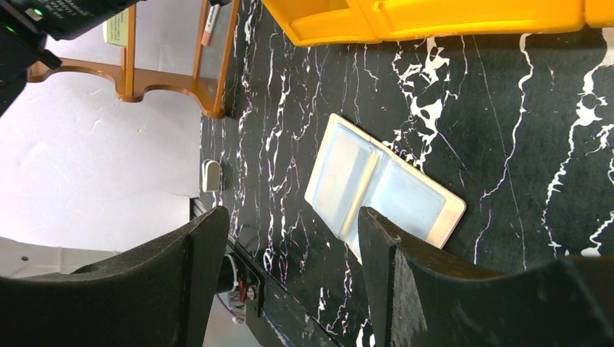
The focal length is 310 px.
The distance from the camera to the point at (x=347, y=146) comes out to 287 mm.
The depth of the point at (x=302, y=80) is 366 mm.
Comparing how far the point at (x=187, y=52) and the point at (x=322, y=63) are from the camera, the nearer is the point at (x=322, y=63).
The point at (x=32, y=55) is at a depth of 203 mm.
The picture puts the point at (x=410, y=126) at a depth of 242 mm.
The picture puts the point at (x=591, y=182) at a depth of 154 mm.
